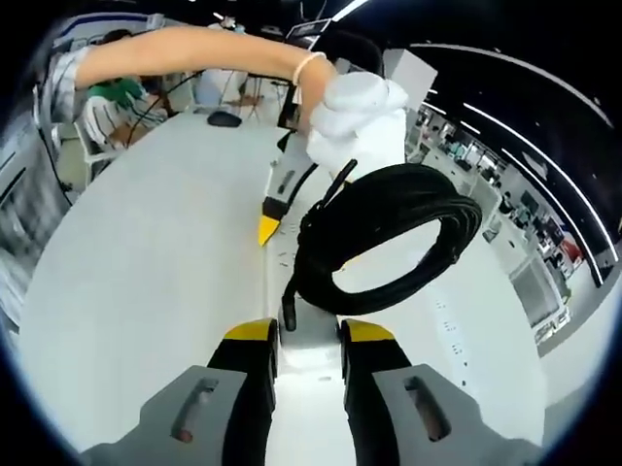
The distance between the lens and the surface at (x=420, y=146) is 8.9 feet.
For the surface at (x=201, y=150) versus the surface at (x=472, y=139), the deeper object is the surface at (x=472, y=139).
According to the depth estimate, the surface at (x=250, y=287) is 0.7 feet from the camera.
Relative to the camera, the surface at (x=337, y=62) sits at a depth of 13.3 feet.
